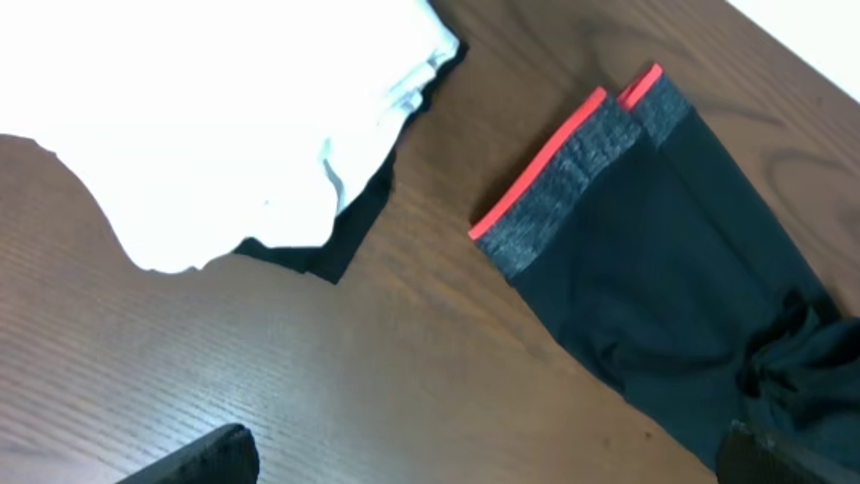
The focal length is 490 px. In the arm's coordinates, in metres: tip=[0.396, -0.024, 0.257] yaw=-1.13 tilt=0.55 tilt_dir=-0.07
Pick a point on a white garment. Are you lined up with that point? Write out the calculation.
White garment: at (197, 123)
Spot straight below the gripper: (379, 327)
Gap right in the image ~ -0.099 m
Gap up in the image ~ 0.113 m
Image right, in the arm's axes = (cos(yaw), sin(yaw)) = (cos(-1.13), sin(-1.13)) = (0.427, -0.904)
Image up, in the arm's axes = (-sin(yaw), cos(yaw)) = (0.904, 0.427)
Move = gap right * image right + gap up * image up = -0.099 * (0.427, -0.904) + 0.113 * (0.904, 0.427) = (0.060, 0.138) m
Goal = tip + move = (0.396, -0.024) + (0.060, 0.138) = (0.456, 0.114) m
Distance to move = sqrt(0.060**2 + 0.138**2) = 0.150 m
Lined up (within 0.02 m)? 0.150 >= 0.02, so no
